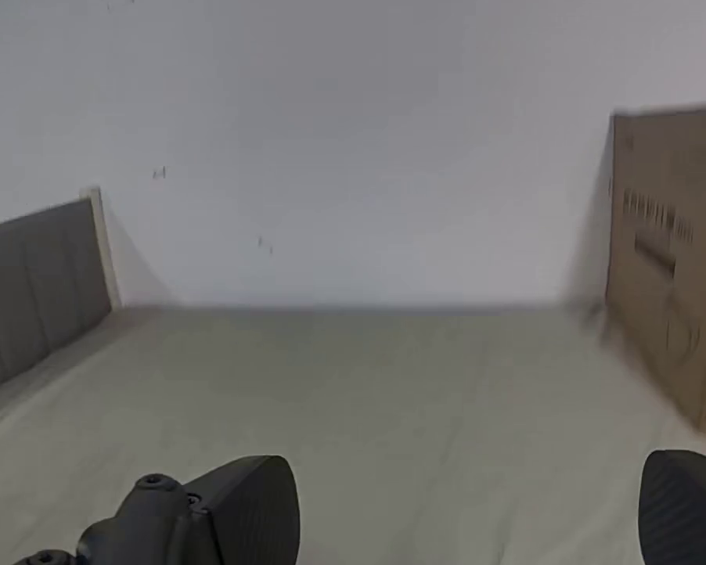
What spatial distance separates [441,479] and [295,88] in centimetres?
96.1

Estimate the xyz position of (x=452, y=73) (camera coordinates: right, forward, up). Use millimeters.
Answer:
(222, 978, 504)

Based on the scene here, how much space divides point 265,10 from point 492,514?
1.205m

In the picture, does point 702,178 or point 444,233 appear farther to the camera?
point 444,233

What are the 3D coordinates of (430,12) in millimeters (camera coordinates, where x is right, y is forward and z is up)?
(156, 940, 655)

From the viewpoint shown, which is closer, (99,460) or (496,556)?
(496,556)

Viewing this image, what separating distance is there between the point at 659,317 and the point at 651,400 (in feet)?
0.552

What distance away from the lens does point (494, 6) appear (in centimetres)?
89.7

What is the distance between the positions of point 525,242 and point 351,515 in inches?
32.03

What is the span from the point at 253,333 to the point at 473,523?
2.464 feet

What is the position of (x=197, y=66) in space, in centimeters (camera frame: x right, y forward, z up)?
(-45.9, 112.1, 58.1)

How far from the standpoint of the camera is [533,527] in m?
0.441

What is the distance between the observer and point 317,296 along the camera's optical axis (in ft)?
4.072

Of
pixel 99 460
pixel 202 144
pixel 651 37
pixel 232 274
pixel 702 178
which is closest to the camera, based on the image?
pixel 702 178

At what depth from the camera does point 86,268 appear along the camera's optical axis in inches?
49.35

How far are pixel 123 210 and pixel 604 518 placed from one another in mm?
1450

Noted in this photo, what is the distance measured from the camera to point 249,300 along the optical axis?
1296mm

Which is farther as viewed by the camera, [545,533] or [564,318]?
[564,318]

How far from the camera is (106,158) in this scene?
1.274 m

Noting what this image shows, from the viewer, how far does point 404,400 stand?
747mm

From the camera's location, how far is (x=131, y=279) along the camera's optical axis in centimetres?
138.6

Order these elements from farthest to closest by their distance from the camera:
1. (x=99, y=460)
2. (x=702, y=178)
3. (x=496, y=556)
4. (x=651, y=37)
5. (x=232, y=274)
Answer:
(x=232, y=274), (x=651, y=37), (x=99, y=460), (x=702, y=178), (x=496, y=556)

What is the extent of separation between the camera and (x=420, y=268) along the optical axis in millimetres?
1150
